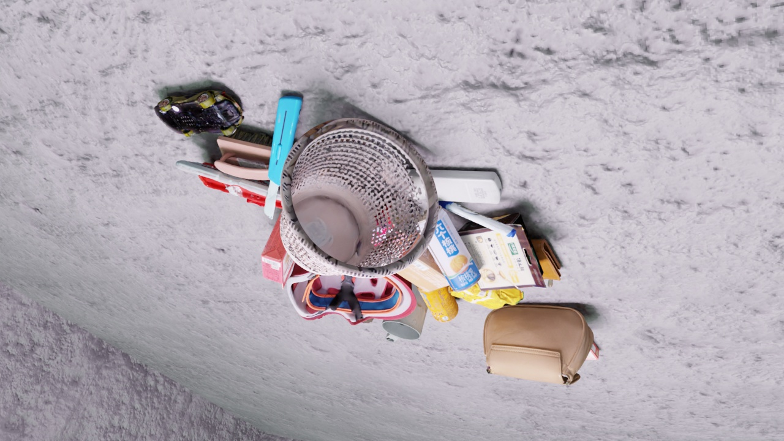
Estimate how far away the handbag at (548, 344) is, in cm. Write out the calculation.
Edges: (483, 336), (598, 349)
Actual size ~ 22.3 cm
Apparent size = sqrt((598 - 483)**2 + (349 - 336)**2) = 116 px
Focal length ~ 560 px
Depth = focal length * actual size / apparent size = 560 * 22.3 / 116 = 107.7 cm
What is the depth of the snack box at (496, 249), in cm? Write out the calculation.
Edges: (494, 217), (520, 287)
Actual size ~ 12.0 cm
Apparent size = sqrt((520 - 494)**2 + (287 - 217)**2) = 75 px
Depth = focal length * actual size / apparent size = 560 * 12.0 / 75 = 89.6 cm
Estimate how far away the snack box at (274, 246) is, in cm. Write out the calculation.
Edges: (280, 214), (283, 285)
Actual size ~ 14.1 cm
Apparent size = sqrt((283 - 280)**2 + (285 - 214)**2) = 71 px
Depth = focal length * actual size / apparent size = 560 * 14.1 / 71 = 111.2 cm
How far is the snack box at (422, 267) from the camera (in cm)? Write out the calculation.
Edges: (421, 254), (447, 286)
Actual size ~ 7.1 cm
Apparent size = sqrt((447 - 421)**2 + (286 - 254)**2) = 41 px
Depth = focal length * actual size / apparent size = 560 * 7.1 / 41 = 97.0 cm
